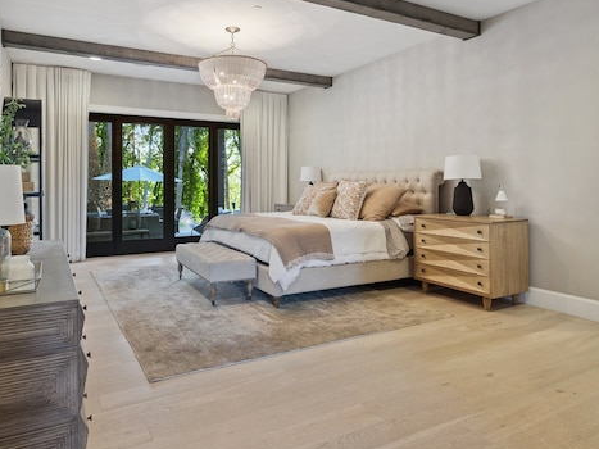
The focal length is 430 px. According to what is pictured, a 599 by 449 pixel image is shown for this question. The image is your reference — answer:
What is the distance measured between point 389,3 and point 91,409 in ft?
12.1

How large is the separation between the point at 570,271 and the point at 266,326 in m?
2.56

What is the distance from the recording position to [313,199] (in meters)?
5.39

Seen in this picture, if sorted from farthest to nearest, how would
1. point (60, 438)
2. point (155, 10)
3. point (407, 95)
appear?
point (407, 95) > point (155, 10) > point (60, 438)

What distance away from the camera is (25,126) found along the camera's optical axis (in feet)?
11.7

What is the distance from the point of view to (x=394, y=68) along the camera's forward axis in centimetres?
532

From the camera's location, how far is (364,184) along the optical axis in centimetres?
498

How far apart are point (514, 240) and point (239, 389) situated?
280 cm

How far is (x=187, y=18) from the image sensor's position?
4001 millimetres

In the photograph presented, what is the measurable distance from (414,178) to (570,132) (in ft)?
5.02

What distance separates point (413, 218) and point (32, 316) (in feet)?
12.9

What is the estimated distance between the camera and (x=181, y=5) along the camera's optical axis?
3724 millimetres

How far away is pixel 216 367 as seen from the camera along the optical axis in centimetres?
248

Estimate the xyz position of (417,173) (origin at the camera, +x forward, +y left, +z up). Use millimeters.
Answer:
(4875, -1291, 561)

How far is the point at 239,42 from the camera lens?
15.6 ft

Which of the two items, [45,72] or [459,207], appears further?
[45,72]

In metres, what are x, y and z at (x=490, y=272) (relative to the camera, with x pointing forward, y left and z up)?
(3.71, -1.57, -0.40)

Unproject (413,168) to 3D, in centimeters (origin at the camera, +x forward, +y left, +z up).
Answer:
(508, -130, 64)

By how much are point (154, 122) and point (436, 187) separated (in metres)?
4.40

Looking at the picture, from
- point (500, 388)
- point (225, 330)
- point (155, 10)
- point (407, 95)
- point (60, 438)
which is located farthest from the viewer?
point (407, 95)

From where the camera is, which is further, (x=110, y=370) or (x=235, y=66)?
(x=235, y=66)

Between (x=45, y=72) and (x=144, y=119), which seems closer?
(x=45, y=72)

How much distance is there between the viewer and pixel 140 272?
5063mm
